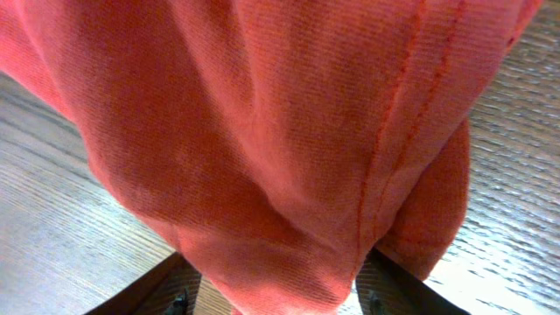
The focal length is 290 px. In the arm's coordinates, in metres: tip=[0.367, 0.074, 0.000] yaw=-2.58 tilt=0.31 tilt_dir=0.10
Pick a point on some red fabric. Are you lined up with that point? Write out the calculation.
Red fabric: at (267, 113)
Going straight down, the gripper lands at: (277, 261)
Offset right in the picture ≈ 0.003 m
Offset up in the picture ≈ 0.051 m
Picture right, in the arm's axes = (cos(yaw), sin(yaw)) = (cos(-2.58), sin(-2.58)) = (-0.846, -0.533)
Picture up, in the arm's axes = (-sin(yaw), cos(yaw)) = (0.533, -0.846)
Move = offset right × picture right + offset up × picture up = 0.003 × (-0.846, -0.533) + 0.051 × (0.533, -0.846) = (0.025, -0.045) m
Target = tip + move = (0.367, 0.074) + (0.025, -0.045) = (0.392, 0.029) m
Distance to move = √(0.025² + (-0.045)²) = 0.051 m
Lined up (within 0.02 m)? 0.051 ≥ 0.02, so no
